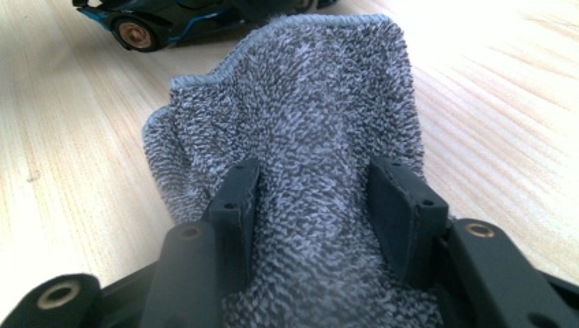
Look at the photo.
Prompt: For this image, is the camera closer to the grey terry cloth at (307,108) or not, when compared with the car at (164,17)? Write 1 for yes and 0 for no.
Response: 1

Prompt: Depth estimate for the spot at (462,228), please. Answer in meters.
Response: I'd estimate 0.066m.

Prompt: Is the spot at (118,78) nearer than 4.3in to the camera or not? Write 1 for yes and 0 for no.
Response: 0

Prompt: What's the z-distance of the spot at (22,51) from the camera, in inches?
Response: About 7.3in from the camera.

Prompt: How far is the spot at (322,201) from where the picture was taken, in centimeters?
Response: I'd say 8.5cm.

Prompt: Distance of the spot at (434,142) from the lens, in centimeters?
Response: It's roughly 12.8cm from the lens.

